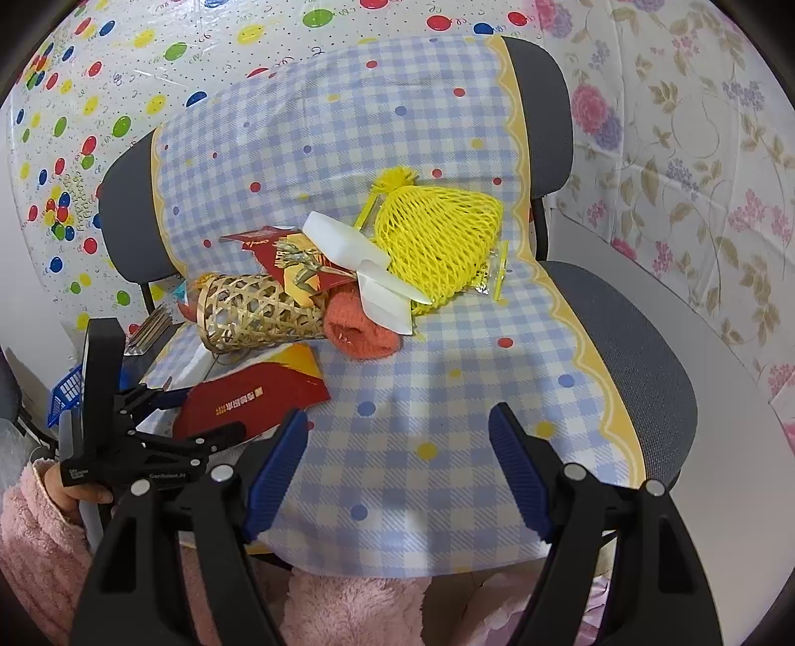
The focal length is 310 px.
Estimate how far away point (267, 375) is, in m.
0.266
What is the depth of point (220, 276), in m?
0.285
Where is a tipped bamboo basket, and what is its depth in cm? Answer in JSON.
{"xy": [254, 313], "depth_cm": 26.8}
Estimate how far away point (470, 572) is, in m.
0.157
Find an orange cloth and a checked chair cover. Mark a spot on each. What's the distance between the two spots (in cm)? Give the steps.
Orange cloth: pixel (358, 328), depth ~ 26.8 cm
Checked chair cover: pixel (447, 373), depth ~ 26.3 cm
Offset across the image ~ 8.7 cm
Depth offset = 26.8 - 26.3 = 0.5 cm
Straight-line distance = sqrt(offset across the image**2 + depth offset**2) = sqrt(8.7**2 + 0.5**2) = 8.7 cm
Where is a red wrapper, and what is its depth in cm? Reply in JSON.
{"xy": [293, 259], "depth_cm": 29.4}
